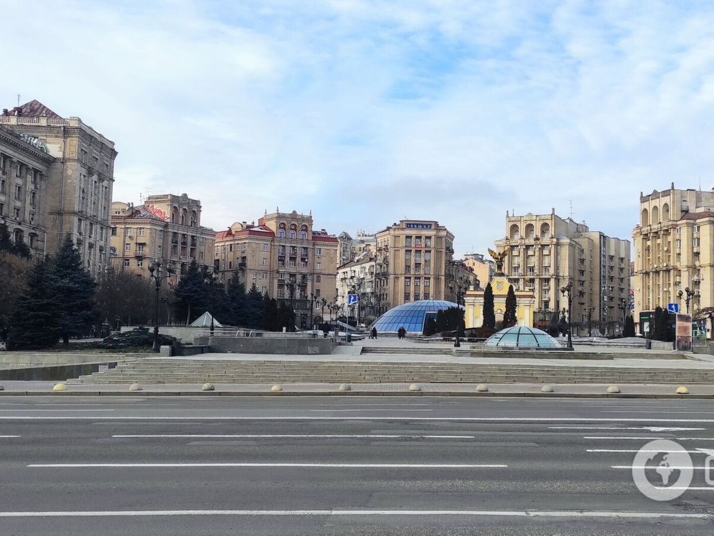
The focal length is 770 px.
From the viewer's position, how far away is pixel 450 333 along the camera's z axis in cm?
5656

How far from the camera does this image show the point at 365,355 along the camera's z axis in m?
36.2

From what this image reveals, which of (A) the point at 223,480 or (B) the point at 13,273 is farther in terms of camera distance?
(B) the point at 13,273

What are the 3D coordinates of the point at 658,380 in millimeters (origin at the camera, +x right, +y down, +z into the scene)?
(10703, 3977, 26767)

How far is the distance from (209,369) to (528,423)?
1504 centimetres

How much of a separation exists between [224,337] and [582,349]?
19.0 m

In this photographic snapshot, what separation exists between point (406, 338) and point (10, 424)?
1971 inches

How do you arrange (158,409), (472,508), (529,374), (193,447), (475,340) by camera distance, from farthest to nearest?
(475,340), (529,374), (158,409), (193,447), (472,508)

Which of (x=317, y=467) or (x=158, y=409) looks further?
(x=158, y=409)

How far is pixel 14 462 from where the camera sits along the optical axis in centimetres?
1080

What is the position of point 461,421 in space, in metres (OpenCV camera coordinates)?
(2.10, 3.07, 15.39)

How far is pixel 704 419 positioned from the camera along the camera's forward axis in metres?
15.6

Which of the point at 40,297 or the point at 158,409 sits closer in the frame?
the point at 158,409

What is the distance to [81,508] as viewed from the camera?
810cm

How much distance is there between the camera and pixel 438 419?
1570cm

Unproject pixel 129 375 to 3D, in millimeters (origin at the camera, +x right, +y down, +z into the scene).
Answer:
(-7669, 3649, 26746)

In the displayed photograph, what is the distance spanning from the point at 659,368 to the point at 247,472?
873 inches

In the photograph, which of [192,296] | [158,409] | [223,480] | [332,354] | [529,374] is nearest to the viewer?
[223,480]

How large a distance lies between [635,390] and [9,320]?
34.6 metres

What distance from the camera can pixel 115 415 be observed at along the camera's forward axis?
16.6m

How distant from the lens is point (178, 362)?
28.5 metres

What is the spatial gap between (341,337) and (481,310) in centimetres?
1934

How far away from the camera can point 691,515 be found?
772 centimetres
